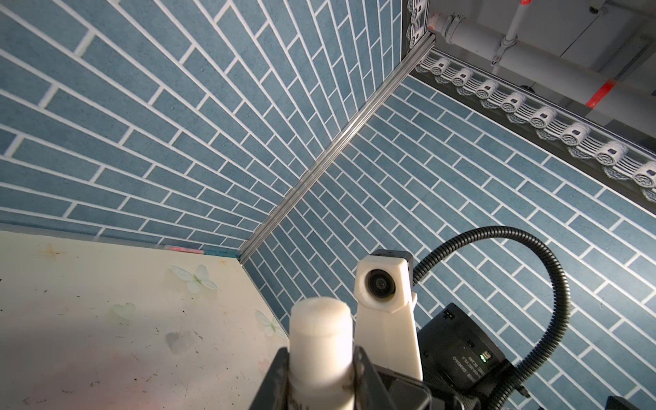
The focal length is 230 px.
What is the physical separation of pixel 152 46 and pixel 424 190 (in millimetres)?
668

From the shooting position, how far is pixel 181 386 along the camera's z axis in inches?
14.16

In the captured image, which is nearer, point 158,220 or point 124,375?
point 124,375

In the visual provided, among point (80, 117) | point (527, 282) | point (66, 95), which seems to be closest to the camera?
point (66, 95)

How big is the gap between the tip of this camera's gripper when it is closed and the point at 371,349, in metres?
0.10

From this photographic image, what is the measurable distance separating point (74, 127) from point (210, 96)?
0.20 meters

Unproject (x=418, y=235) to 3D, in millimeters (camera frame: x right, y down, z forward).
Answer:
(285, 32, 662)

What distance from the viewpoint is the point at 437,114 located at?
0.70 metres

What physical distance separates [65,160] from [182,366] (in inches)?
14.09

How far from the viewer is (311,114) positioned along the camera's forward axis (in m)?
0.64

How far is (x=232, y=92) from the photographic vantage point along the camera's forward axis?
1.497ft

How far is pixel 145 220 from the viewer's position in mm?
512

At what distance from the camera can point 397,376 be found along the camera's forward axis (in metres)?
0.15

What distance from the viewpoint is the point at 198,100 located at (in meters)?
0.42

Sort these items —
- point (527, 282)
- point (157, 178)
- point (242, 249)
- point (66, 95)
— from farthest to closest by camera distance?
point (242, 249), point (527, 282), point (157, 178), point (66, 95)

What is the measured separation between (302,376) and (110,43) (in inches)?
17.86

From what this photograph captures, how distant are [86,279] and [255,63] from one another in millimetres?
458

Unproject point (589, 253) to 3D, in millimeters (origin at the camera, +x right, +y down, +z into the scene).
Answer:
(628, 62, 532)

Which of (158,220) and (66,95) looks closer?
(66,95)

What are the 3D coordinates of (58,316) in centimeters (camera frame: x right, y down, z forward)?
(-35.2, 11.5, 30.9)

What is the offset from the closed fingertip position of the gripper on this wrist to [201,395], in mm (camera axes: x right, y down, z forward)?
(-190, 208, 278)

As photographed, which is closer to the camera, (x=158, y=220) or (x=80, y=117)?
(x=80, y=117)

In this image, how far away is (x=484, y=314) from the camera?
57.7 cm

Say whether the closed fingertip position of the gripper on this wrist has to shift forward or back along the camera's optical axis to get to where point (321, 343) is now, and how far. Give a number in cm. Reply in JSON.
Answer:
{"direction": "back", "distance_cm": 2.0}

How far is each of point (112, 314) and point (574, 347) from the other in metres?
0.92

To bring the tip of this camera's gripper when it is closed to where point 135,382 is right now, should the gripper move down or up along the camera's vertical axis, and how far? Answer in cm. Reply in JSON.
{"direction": "down", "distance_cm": 15.4}

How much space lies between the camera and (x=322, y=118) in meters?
0.68
